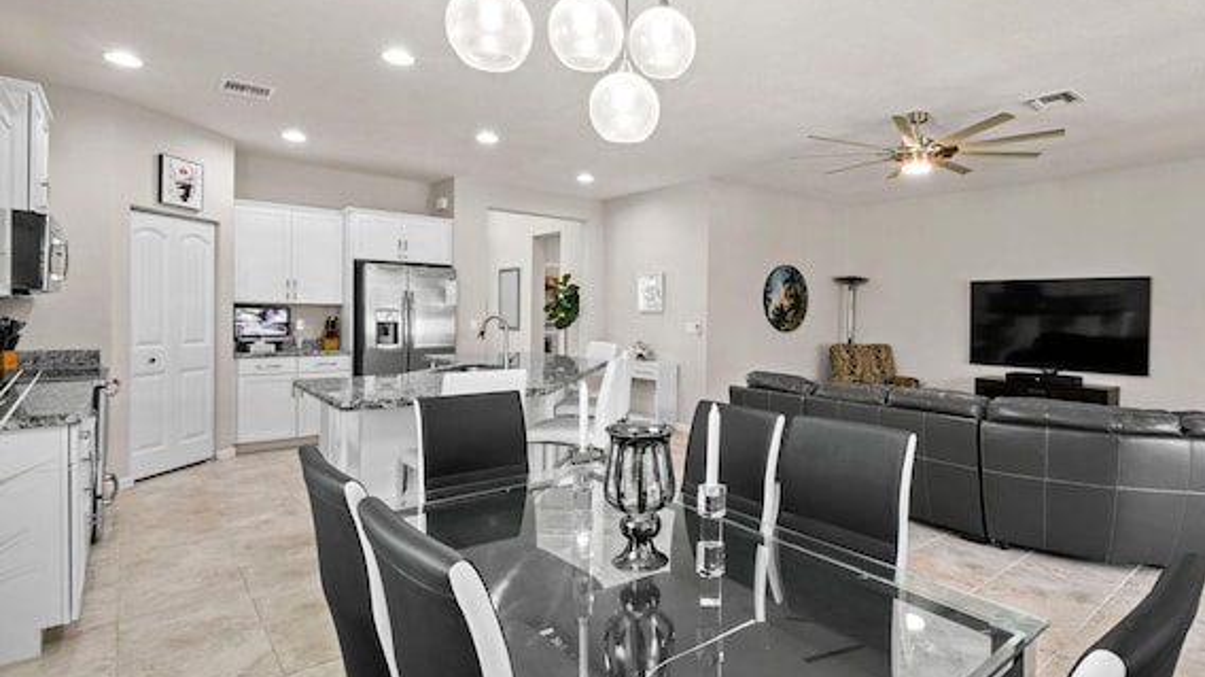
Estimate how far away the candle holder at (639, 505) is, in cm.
160.0
